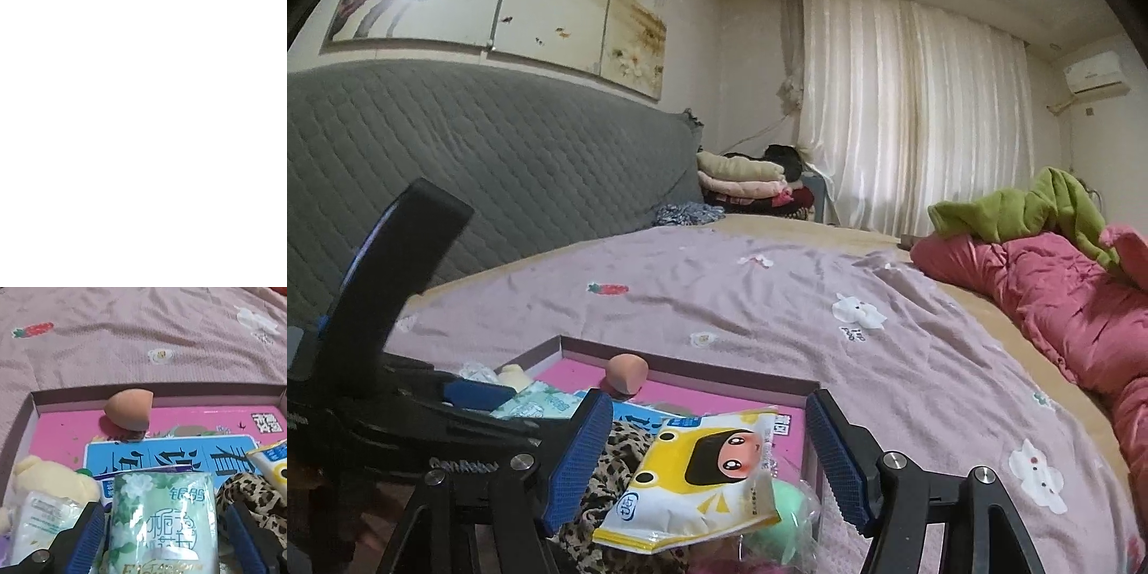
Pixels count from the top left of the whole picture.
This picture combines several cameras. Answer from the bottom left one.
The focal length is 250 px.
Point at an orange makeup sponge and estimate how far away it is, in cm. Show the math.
Location: (128, 411)
Edge pixels: (124, 428), (130, 389)
Apparent size = sqrt((130 - 124)**2 + (428 - 389)**2) = 39 px
Actual size ~ 3.7 cm
Depth = focal length * actual size / apparent size = 250 * 3.7 / 39 = 23.7 cm
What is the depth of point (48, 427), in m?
0.237
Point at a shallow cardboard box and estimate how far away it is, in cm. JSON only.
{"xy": [286, 395], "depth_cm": 27.9}
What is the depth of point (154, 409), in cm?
26.5
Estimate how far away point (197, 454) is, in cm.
22.9
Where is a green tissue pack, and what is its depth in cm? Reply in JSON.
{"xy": [164, 544], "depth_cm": 10.4}
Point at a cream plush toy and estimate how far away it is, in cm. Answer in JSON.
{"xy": [48, 483], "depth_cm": 15.2}
